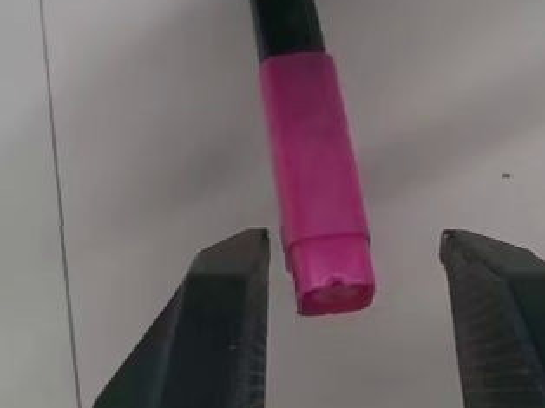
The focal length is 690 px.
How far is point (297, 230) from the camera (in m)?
0.097
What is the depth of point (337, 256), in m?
0.095
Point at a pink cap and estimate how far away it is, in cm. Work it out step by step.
Pixel: (323, 228)
Endpoints: (276, 188), (355, 177)
Size in the image = sqrt((355 - 276)^2 + (188 - 177)^2) = 80 px
Real size: about 1.2 cm
Distance = focal length * real size / size in the image = 690 * 1.2 / 80 = 10.3 cm
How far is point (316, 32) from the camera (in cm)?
11.3
